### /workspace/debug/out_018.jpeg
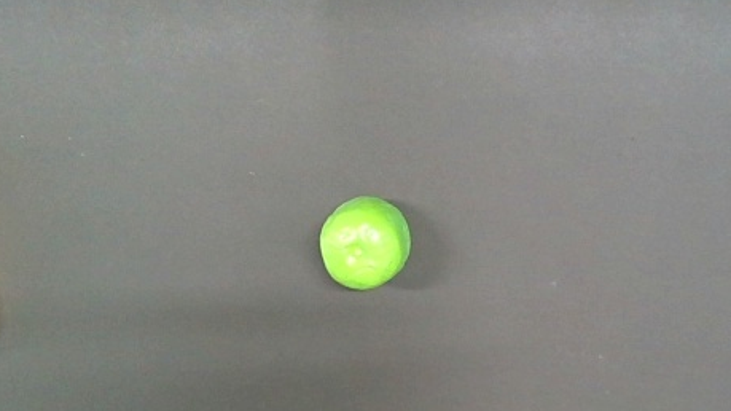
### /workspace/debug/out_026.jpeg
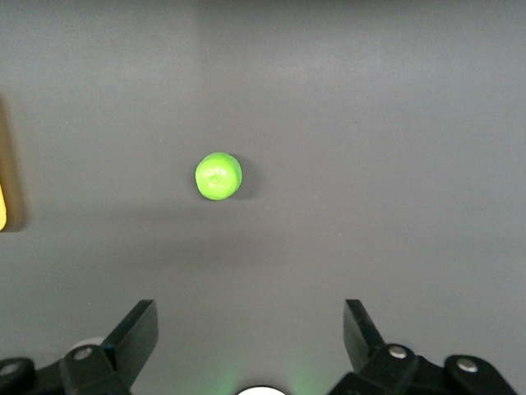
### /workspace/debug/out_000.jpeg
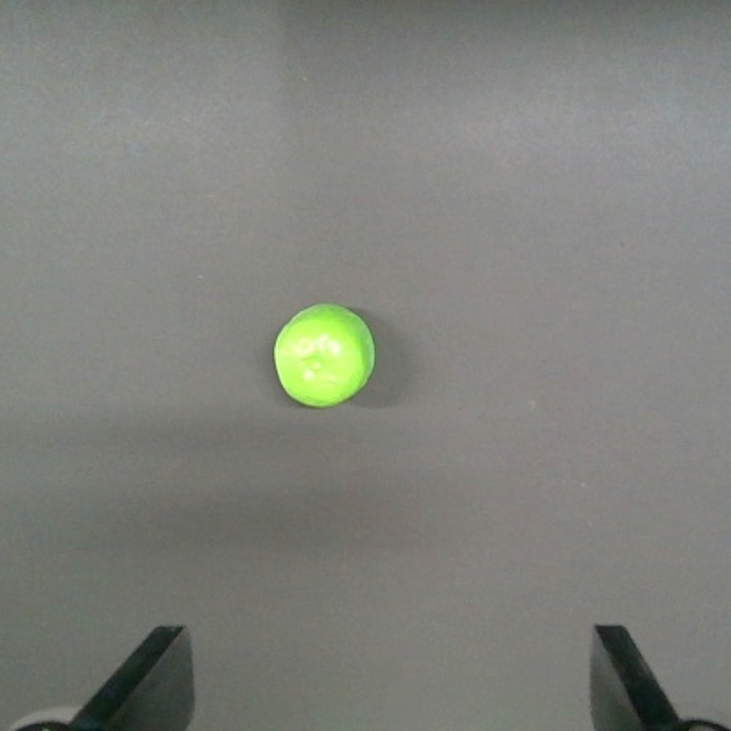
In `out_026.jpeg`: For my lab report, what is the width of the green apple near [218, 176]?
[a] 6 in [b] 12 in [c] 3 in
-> [c] 3 in
